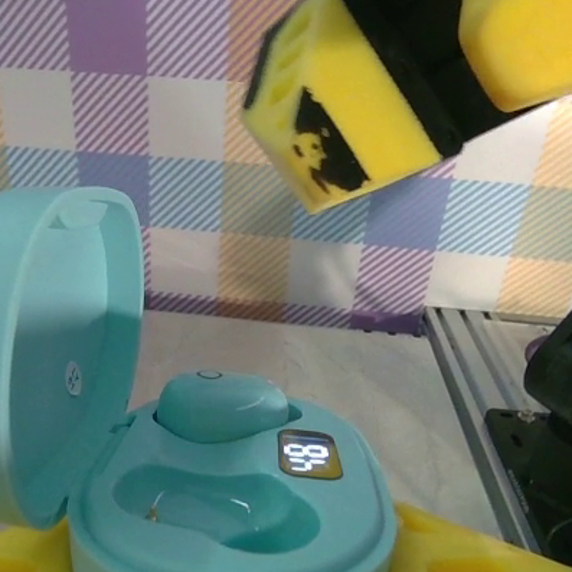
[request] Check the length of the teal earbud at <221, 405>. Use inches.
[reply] Looks like 0.8 inches.
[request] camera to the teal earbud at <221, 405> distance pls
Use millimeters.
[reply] 83 millimeters.
